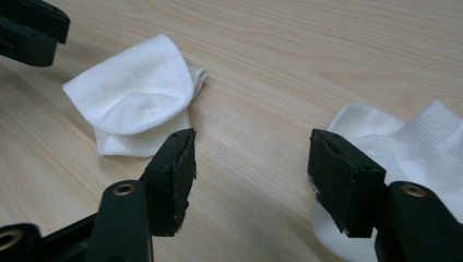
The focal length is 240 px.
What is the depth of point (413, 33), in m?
0.202
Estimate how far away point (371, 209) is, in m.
0.069
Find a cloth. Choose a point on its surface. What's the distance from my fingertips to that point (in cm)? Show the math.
Where the fingertips would meet: pixel (249, 144), depth ≈ 11.2 cm
Cloth: pixel (132, 94), depth ≈ 16.8 cm
Forward = object depth − fingertip depth = 16.8 − 11.2 = 5.6 cm
Right of the fingertips ≈ -7.8 cm
Down from the fingertips ≈ -3.2 cm
Straight-line distance = √(forward² + right² + down²) = √(5.6² + (-7.8)² + (-3.2)²) = 10.1 cm
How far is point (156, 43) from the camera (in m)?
0.177
